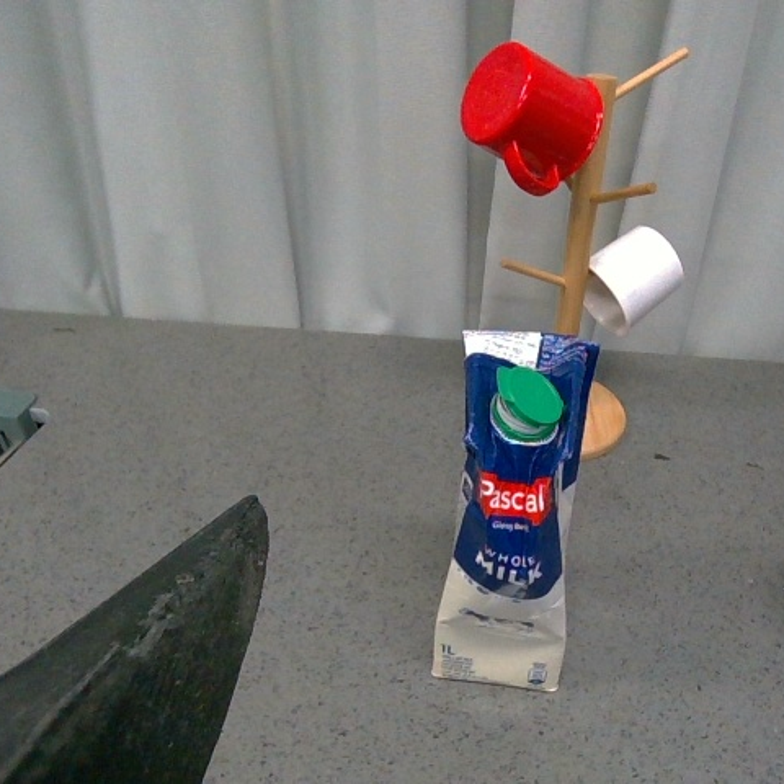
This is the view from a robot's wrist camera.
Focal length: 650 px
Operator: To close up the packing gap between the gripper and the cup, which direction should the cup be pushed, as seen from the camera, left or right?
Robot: left
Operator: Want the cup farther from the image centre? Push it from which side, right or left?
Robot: left
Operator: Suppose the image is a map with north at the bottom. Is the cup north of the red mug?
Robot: yes
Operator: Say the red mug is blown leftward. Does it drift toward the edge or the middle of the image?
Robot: the middle
